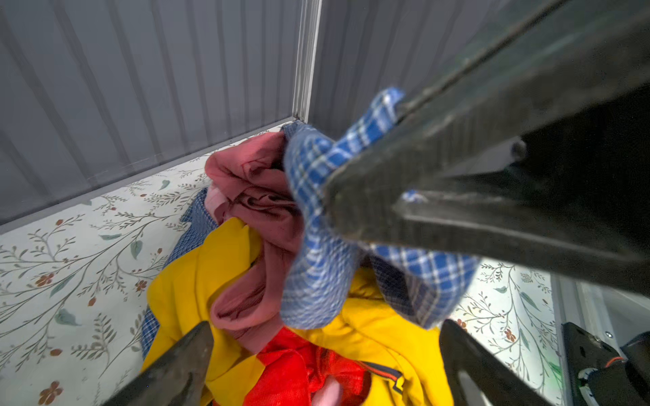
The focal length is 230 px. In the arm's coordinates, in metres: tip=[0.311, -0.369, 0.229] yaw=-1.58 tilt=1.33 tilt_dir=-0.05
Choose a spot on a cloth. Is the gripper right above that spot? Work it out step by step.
Cloth: pixel (369, 334)
Where the gripper would land: (323, 334)
Gap right in the image ≈ 0.055 m
Gap up in the image ≈ 0.040 m
Image right, in the arm's axes = (cos(yaw), sin(yaw)) = (cos(-1.58), sin(-1.58)) = (-0.009, -1.000)
Image up, in the arm's axes = (-sin(yaw), cos(yaw)) = (1.000, -0.009)
Move = gap right * image right + gap up * image up = 0.055 * (-0.009, -1.000) + 0.040 * (1.000, -0.009) = (0.040, -0.055) m
Goal = tip + move = (0.311, -0.369) + (0.040, -0.055) = (0.351, -0.424) m
Distance to move = sqrt(0.040^2 + (-0.055)^2) = 0.068 m
Lined up (within 0.02 m)? 0.068 >= 0.02, so no
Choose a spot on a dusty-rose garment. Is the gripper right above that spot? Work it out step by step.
Dusty-rose garment: pixel (249, 193)
Where the gripper would land: (323, 334)
Gap right in the image ≈ -0.070 m
Gap up in the image ≈ 0.160 m
Image right, in the arm's axes = (cos(yaw), sin(yaw)) = (cos(-1.58), sin(-1.58)) = (-0.009, -1.000)
Image up, in the arm's axes = (-sin(yaw), cos(yaw)) = (1.000, -0.009)
Move = gap right * image right + gap up * image up = -0.070 * (-0.009, -1.000) + 0.160 * (1.000, -0.009) = (0.161, 0.069) m
Goal = tip + move = (0.311, -0.369) + (0.161, 0.069) = (0.472, -0.300) m
Distance to move = sqrt(0.161^2 + 0.069^2) = 0.175 m
Lined up (within 0.02 m)? 0.175 >= 0.02, so no
